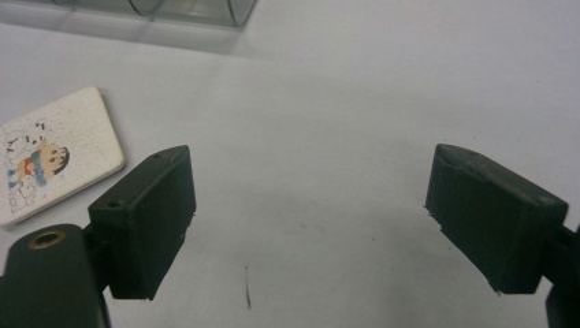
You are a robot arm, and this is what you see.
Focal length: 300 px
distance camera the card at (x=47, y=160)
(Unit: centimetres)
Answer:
13.6 cm
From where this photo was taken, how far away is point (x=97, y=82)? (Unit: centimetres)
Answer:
16.4 cm
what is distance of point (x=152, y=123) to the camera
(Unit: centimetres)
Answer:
14.9 cm
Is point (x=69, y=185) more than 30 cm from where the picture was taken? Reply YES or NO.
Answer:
NO
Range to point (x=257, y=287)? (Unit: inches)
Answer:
4.4 in
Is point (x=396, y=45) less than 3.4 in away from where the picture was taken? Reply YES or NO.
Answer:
NO
